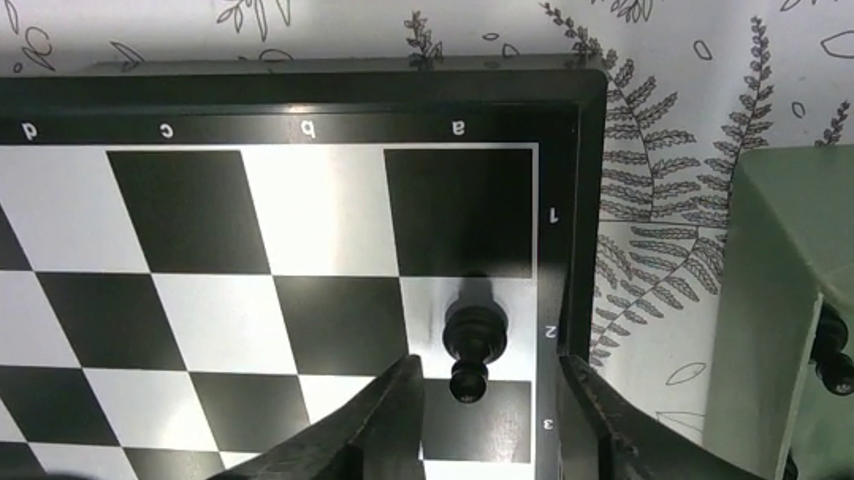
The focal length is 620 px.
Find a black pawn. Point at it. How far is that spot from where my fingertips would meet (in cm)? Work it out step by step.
Where the fingertips would meet: pixel (485, 376), depth: about 14.9 cm
Black pawn: pixel (477, 328), depth: about 14.9 cm
Ahead = object depth - fingertip depth = 14.9 - 14.9 = 0.0 cm
Right of the fingertips: about -0.2 cm
Down from the fingertips: about -1.1 cm
Total distance = sqrt(ahead^2 + right^2 + down^2) = sqrt(0.0^2 + (-0.2)^2 + (-1.1)^2) = 1.1 cm
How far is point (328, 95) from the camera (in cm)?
12.6
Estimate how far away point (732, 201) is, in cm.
14.4
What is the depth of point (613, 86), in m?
0.136
